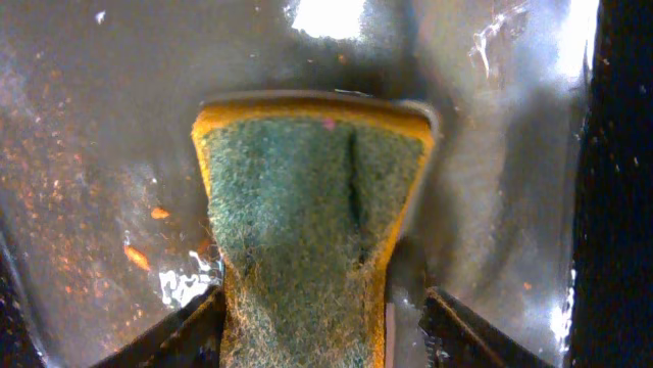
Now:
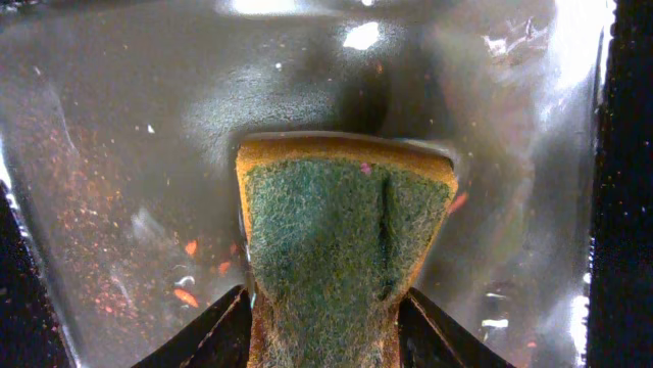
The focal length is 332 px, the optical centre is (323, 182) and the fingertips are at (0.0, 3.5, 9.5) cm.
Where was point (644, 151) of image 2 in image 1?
[642, 100]
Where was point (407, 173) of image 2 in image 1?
[376, 128]
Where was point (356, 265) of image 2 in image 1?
[325, 231]
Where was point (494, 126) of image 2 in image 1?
[478, 81]
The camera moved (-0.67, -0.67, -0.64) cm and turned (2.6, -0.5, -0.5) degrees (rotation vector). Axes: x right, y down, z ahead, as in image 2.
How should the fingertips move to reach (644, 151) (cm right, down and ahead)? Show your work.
In image 1: (642, 100)
Lens distortion: small
Corrected for the turn = (642, 100) rotated by (-2.6, 0.5, 0.5) degrees = (645, 118)
Disparity in y = 118 - 151 = -33 px
Pixels from centre = 118 - 182 = -64 px
Depth = (focal length · move down - pixels from centre · move ahead) / disparity = (332 · (-0.67) - (-64) · (-0.64)) / (-33) = (-222.44 - 40.96) / (-33) = -263.4 / (-33) = 8.0 cm
Right of the camera = (x - centre x) · depth / focal length = (644 - 323) · 8.0 / 332 = 7.7 cm
Down from the camera = (y - centre y) · depth / focal length = (151 - 182) · 8.0 / 332 = -0.7 cm
From the fingertips = (right, down, depth) - fingertips = (7.7, -0.7, 8.0) - (0.0, 3.5, 9.5) = (7.7, -4.2, -1.5) cm
Would the fingertips close on that exact spot? no
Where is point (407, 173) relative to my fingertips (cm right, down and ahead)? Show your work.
In image 1: (376, 128)
Lens distortion: small
Corrected for the turn = (376, 128) rotated by (-2.6, 0.5, 0.5) degrees = (379, 144)
Disparity in y = 144 - 173 = -29 px
Pixels from centre = 144 - 182 = -38 px
Depth = (focal length · move down - pixels from centre · move ahead) / disparity = (332 · (-0.67) - (-38) · (-0.64)) / (-29) = (-222.44 - 24.32) / (-29) = -246.76 / (-29) = 8.5 cm
Right of the camera = (x - centre x) · depth / focal length = (407 - 323) · 8.5 / 332 = 2.2 cm
Down from the camera = (y - centre y) · depth / focal length = (173 - 182) · 8.5 / 332 = -0.2 cm
From the fingertips = (right, down, depth) - fingertips = (2.2, -0.2, 8.5) - (0.0, 3.5, 9.5) = (2.2, -3.7, -1.0) cm
Would the fingertips close on that exact spot? no
